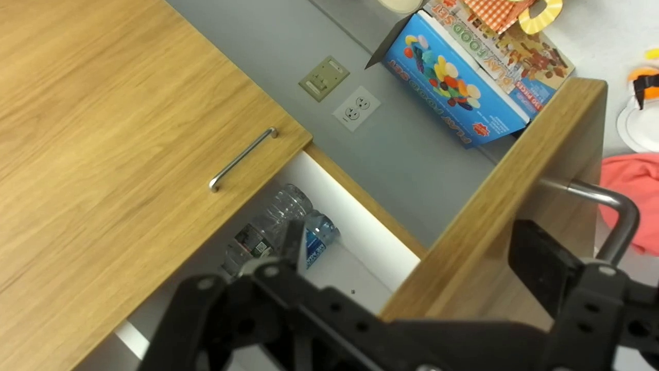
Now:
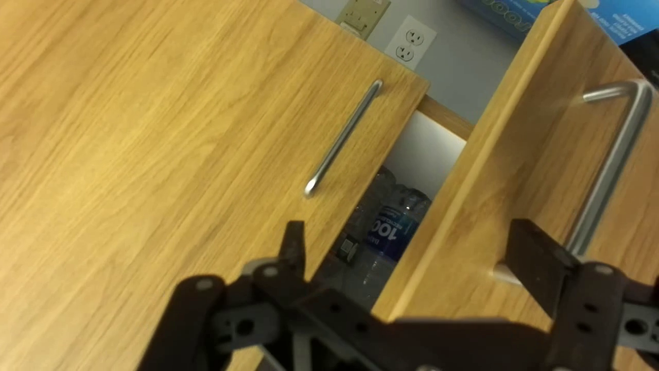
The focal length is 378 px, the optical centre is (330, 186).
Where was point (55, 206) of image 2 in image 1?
[52, 166]
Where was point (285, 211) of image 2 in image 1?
[197, 197]
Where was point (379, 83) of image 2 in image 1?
[272, 129]
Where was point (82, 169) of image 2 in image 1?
[75, 146]
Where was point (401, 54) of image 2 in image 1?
[349, 114]
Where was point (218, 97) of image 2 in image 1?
[173, 119]
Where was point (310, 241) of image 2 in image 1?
[208, 219]
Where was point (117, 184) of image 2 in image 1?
[94, 160]
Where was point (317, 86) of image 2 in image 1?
[238, 124]
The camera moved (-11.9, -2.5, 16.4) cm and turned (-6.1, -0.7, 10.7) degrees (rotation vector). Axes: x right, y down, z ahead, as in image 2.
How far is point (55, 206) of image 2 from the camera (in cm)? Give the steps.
Same point in image 1: (52, 166)
Lens distortion: small
Corrected for the turn = (52, 166) rotated by (6.1, 0.7, -10.7) degrees = (55, 177)
Disparity in y = 177 - 206 = -29 px
Pixels from centre = 177 - 186 = -9 px
Depth = (focal length × move down - pixels from centre × move ahead) / disparity = (378 × (-2.5) - (-9) × 16.4) / (-29) = (-945 - (-147.6)) / (-29) = -797.4 / (-29) = 27.5 cm
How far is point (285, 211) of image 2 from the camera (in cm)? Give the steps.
Same point in image 1: (197, 197)
Lens distortion: small
Corrected for the turn = (197, 197) rotated by (6.1, 0.7, -10.7) degrees = (203, 181)
Disparity in x = 203 - 285 = -82 px
Pixels from centre = 203 - 330 = -127 px
Depth = (focal length × move right - pixels from centre × move ahead) / disparity = (378 × (-11.9) - (-127) × 16.4) / (-82) = (-4498.2 - (-2082.8)) / (-82) = -2415.4 / (-82) = 29.5 cm
